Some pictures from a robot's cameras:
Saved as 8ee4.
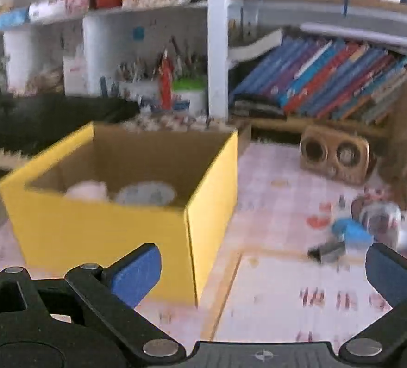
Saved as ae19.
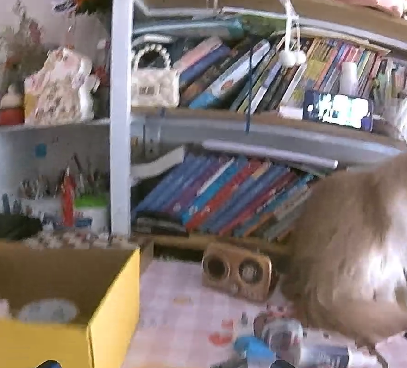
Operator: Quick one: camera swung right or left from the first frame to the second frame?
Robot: right
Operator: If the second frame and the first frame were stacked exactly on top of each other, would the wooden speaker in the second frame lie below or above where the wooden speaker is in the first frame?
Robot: below
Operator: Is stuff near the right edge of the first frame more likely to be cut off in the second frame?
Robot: no
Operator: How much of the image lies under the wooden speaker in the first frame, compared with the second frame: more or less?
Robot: more
